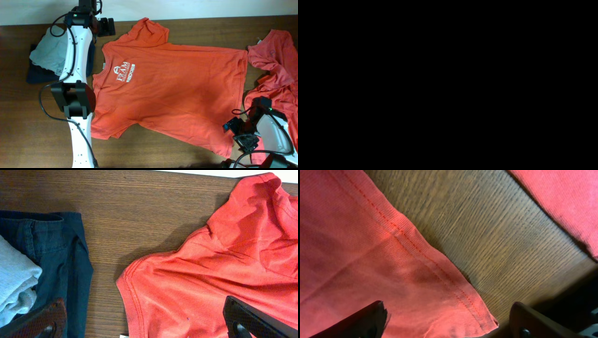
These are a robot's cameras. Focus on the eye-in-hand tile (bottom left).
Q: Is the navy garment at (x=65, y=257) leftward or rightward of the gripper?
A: Left
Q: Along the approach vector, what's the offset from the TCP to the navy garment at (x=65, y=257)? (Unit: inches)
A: 4.5 inches
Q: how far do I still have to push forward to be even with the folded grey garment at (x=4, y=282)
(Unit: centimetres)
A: 5.0 centimetres
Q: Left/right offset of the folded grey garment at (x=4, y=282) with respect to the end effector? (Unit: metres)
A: Left 0.131 metres
